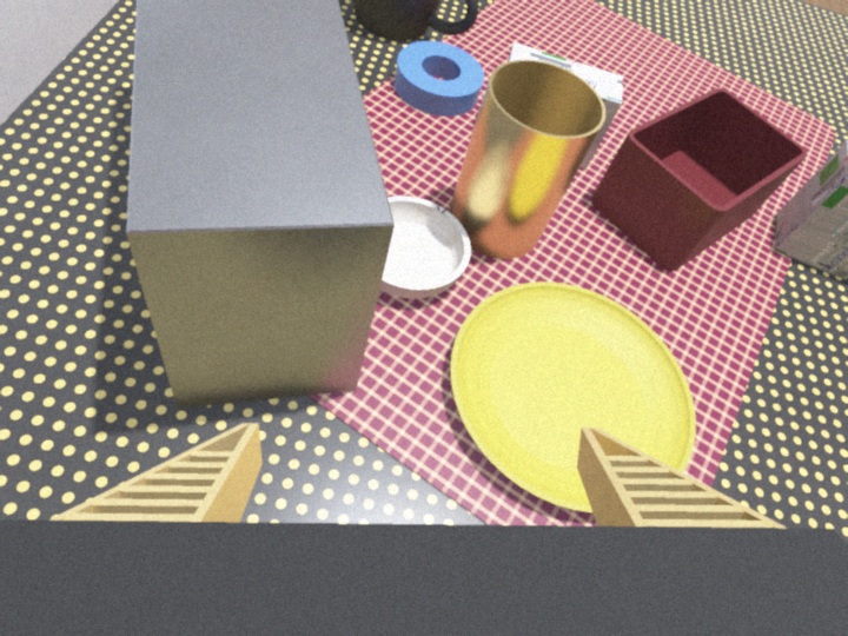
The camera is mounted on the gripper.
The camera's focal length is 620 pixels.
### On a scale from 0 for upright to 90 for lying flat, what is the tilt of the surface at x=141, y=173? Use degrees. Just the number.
90

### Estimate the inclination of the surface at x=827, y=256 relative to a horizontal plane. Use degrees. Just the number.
90

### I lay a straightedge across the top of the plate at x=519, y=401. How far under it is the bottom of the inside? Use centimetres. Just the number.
1.1

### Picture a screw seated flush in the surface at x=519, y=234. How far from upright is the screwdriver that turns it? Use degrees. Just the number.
89

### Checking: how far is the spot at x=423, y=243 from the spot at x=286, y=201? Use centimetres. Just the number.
18.4

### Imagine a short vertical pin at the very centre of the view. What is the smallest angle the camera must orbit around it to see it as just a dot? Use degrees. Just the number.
36

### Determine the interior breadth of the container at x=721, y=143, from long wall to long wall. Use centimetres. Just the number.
7.6

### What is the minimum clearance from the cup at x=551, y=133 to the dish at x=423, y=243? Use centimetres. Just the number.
0.6

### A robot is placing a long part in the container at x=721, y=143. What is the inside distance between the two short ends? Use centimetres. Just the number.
11.7

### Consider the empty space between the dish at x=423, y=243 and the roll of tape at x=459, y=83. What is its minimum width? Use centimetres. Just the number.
11.5

